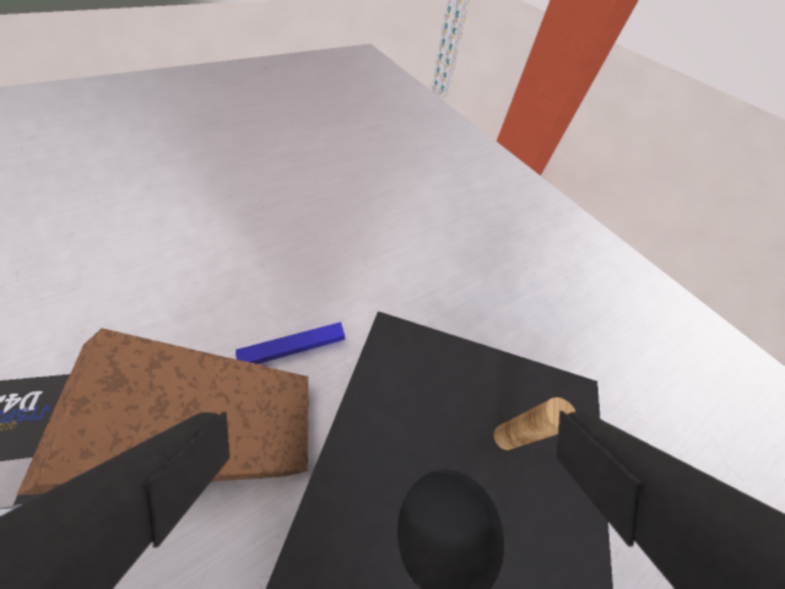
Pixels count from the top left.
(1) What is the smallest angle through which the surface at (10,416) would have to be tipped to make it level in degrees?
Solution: 0 degrees
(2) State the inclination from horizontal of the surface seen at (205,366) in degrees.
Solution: 50 degrees
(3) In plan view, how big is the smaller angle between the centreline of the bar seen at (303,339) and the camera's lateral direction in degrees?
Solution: 20 degrees
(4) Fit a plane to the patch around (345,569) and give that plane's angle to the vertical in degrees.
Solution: 90 degrees
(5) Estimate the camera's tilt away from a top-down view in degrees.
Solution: 34 degrees
